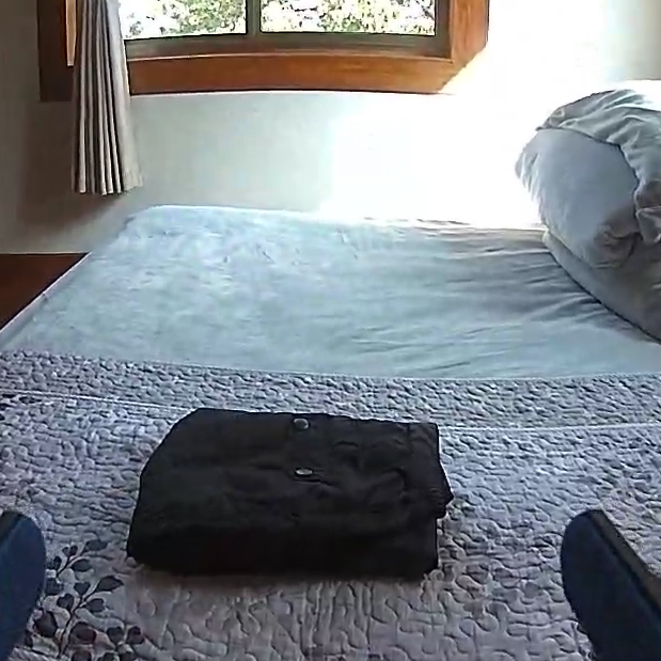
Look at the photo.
What is the depth value of the pants (millimeters)? roughly 671 mm
How long is the pants in reality (millimeters)? roughly 339 mm
What's the distance between the pants seen at (290, 490) and the pillow seen at (654, 186) (millimeters)? roughly 923 mm
